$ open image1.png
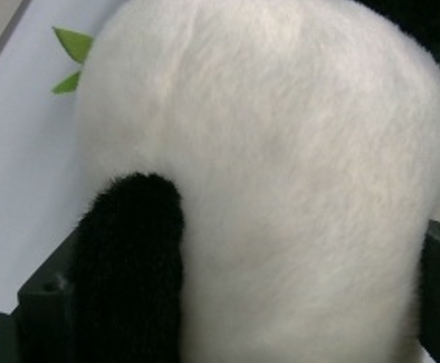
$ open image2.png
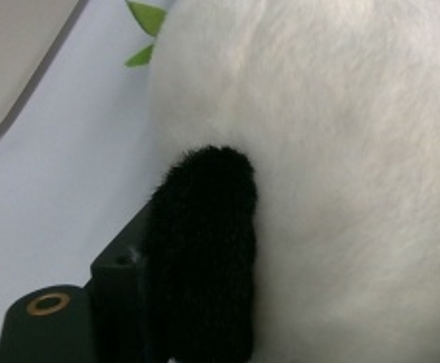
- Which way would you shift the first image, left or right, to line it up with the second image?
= right
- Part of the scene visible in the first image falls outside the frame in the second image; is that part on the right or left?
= right
